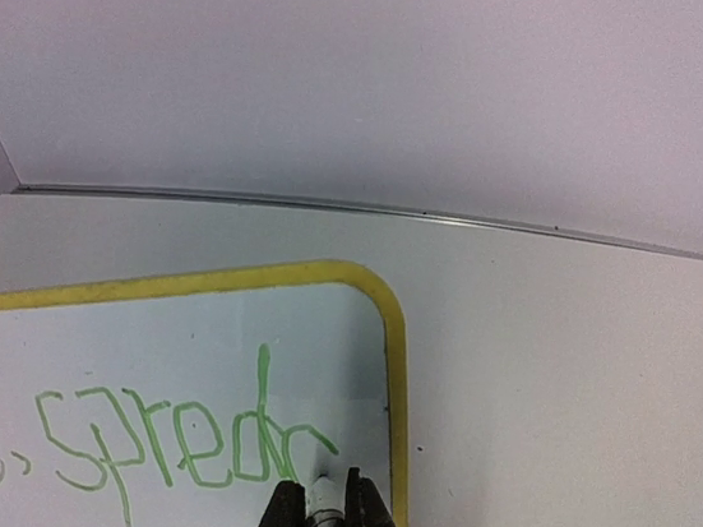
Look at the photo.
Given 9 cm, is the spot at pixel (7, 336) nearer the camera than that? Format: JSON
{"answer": false}

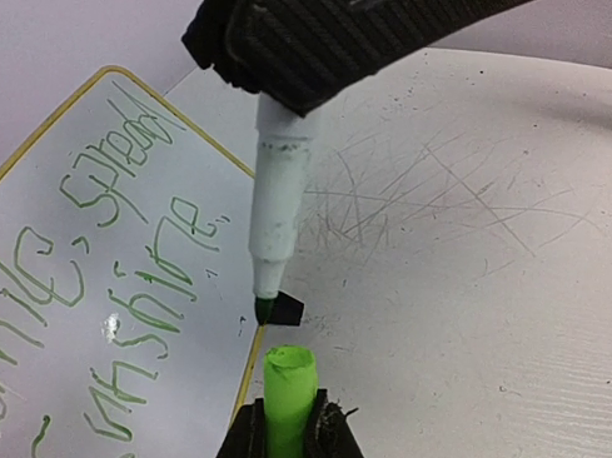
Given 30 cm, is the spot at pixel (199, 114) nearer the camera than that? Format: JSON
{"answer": false}

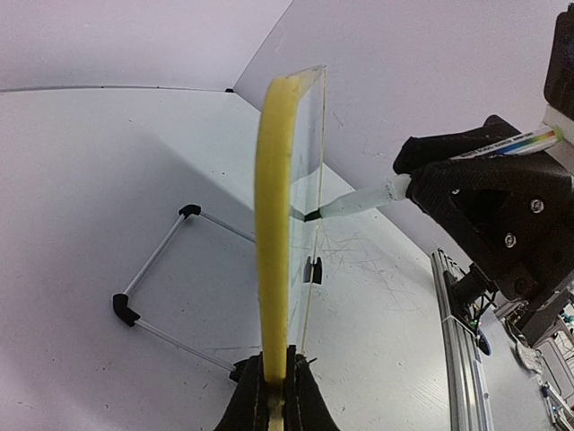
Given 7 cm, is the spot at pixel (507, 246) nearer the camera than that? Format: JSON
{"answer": false}

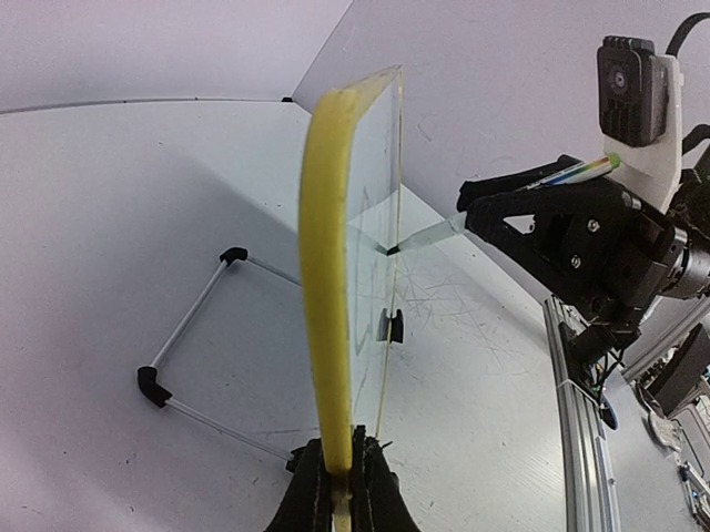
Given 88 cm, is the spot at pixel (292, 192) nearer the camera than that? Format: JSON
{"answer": true}

